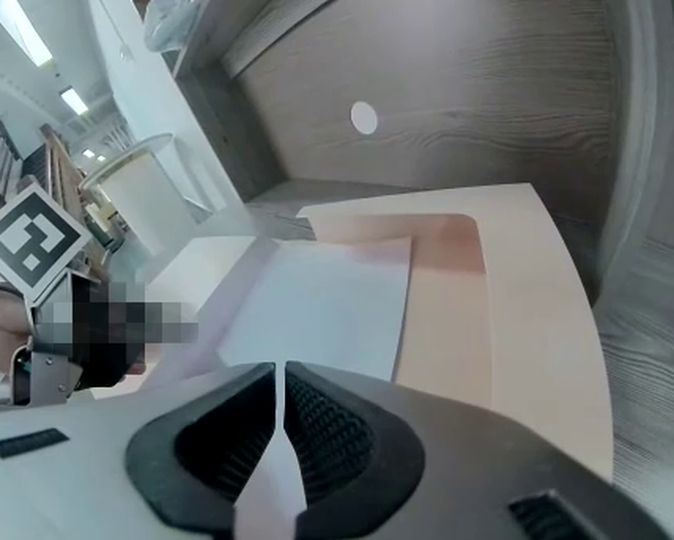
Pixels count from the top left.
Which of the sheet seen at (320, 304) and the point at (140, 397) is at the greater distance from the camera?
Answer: the sheet seen at (320, 304)
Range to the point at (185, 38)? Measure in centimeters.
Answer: 20.6 cm
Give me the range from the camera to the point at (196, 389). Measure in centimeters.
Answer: 7.2 cm
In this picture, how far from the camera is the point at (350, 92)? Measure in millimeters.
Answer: 292 mm
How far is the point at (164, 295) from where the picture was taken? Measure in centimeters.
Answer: 30.7 cm
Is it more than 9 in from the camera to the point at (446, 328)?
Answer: no
